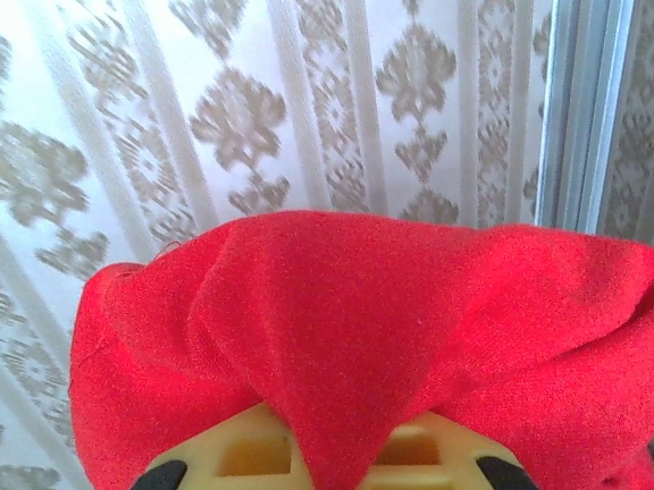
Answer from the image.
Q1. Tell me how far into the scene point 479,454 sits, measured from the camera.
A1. Close to 2.5 inches.

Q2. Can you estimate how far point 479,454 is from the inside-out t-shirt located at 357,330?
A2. That's roughly 1.0 inches.

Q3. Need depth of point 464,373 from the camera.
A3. Roughly 3.1 inches from the viewpoint.

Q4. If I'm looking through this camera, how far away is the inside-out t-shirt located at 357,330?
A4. Somewhere near 3.0 inches.

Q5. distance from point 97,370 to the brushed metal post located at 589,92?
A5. 16.2 inches

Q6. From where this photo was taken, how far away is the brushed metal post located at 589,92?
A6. 14.5 inches from the camera.

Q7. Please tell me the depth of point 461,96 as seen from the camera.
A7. I'd say 14.2 inches.

